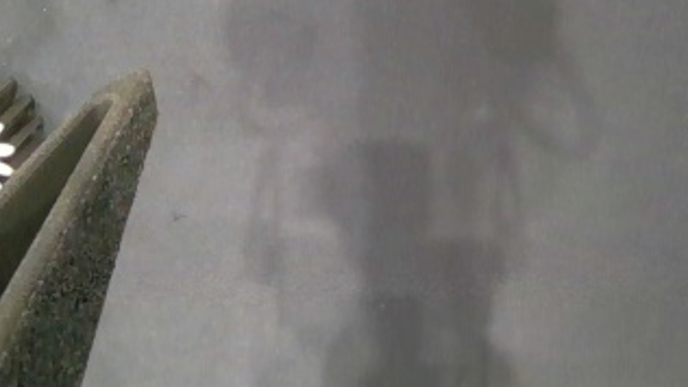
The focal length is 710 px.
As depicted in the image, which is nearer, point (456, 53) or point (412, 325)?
point (456, 53)

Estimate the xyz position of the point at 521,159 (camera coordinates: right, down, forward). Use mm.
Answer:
(79, -15, 315)

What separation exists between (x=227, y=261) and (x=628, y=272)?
0.634 feet

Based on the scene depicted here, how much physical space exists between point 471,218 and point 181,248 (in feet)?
0.445

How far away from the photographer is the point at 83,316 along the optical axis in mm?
99

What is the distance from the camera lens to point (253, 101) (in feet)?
0.985

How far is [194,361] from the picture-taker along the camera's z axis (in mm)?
370

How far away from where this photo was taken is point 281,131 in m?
0.307

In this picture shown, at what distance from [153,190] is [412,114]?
0.121 meters

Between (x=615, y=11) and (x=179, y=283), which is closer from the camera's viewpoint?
(x=615, y=11)

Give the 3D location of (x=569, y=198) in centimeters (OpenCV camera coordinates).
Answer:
(10.4, 0.2, 32.5)

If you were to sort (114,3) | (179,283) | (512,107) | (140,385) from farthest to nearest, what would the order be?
1. (140,385)
2. (179,283)
3. (512,107)
4. (114,3)

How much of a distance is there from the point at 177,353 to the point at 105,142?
27.9cm

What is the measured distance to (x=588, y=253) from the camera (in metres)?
0.339

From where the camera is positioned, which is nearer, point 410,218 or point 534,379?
point 410,218

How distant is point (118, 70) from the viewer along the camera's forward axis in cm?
29.3

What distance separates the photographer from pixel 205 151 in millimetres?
312

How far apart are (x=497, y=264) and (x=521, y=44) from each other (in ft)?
0.360

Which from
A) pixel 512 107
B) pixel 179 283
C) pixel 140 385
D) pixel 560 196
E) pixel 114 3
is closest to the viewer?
pixel 114 3

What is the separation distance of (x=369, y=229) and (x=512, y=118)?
0.274 ft

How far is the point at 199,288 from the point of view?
0.347m

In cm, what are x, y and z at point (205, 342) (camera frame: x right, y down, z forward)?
(-6.9, 7.4, 36.4)

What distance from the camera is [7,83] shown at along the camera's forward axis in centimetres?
29.1
